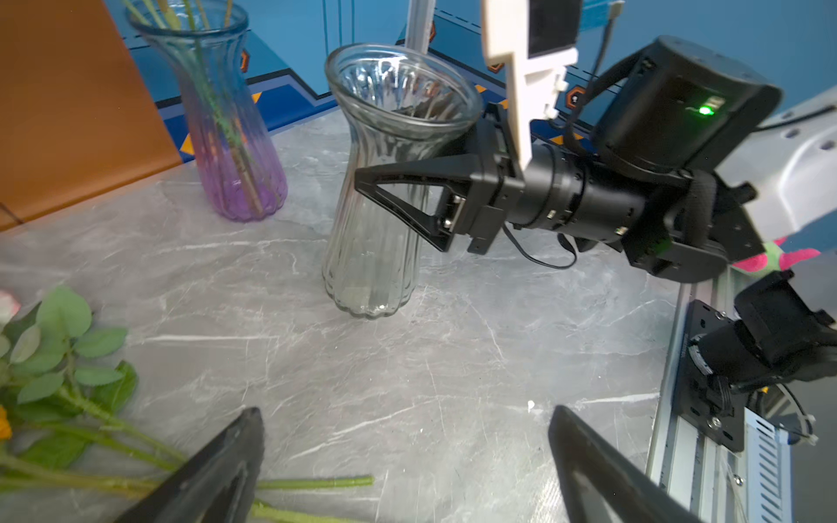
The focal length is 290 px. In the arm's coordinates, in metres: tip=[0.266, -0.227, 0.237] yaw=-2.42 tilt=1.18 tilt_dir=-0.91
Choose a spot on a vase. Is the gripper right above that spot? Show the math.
Vase: at (408, 102)
Where the gripper would land: (370, 491)
Offset right in the picture ≈ 0.002 m
Offset up in the picture ≈ 0.202 m
Picture right, in the arm's axes = (cos(yaw), sin(yaw)) = (cos(-2.42), sin(-2.42)) = (-0.751, -0.661)
Picture up, in the arm's axes = (-sin(yaw), cos(yaw)) = (0.661, -0.751)
Move = offset right * picture right + offset up * picture up = 0.002 * (-0.751, -0.661) + 0.202 * (0.661, -0.751) = (0.132, -0.153) m
New position = tip + move = (0.266, -0.227) + (0.132, -0.153) = (0.398, -0.380) m
Distance to move = sqrt(0.132^2 + (-0.153)^2) = 0.202 m
Lined up (within 0.02 m)? 0.202 >= 0.02, so no
